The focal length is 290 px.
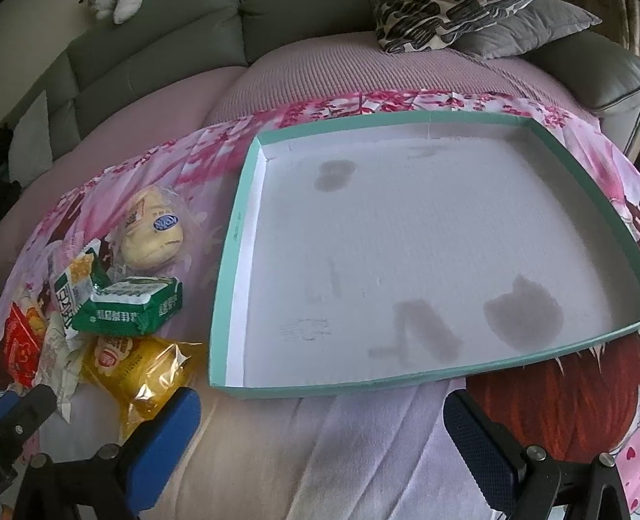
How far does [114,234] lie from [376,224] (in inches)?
11.22

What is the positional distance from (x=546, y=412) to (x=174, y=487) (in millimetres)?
216

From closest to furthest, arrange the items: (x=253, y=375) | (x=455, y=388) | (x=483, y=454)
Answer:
(x=483, y=454) < (x=455, y=388) < (x=253, y=375)

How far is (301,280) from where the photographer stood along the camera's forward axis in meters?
0.183

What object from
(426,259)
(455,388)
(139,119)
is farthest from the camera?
(139,119)

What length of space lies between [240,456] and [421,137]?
0.968 feet

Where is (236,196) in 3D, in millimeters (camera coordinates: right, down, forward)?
(-60, -48, 205)

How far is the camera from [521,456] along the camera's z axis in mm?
54

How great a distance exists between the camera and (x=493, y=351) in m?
0.133

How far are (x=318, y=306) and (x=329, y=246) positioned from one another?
0.045 m

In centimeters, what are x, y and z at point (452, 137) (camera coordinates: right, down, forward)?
(12.9, -12.6, 25.3)

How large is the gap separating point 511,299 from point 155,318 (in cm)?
20.6

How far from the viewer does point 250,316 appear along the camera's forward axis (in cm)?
17.5

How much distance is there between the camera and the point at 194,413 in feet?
0.297

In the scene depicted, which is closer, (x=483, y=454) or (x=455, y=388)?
(x=483, y=454)

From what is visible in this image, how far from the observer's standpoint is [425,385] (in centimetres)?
13.3

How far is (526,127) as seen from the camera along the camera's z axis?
230mm

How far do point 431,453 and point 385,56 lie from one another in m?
0.555

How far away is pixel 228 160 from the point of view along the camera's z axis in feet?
0.970

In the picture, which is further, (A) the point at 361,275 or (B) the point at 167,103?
(B) the point at 167,103

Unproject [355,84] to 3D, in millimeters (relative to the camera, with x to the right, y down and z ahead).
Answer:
(51, -264, 380)

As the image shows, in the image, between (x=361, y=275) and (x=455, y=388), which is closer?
(x=455, y=388)

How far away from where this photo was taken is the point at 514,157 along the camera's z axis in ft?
0.742
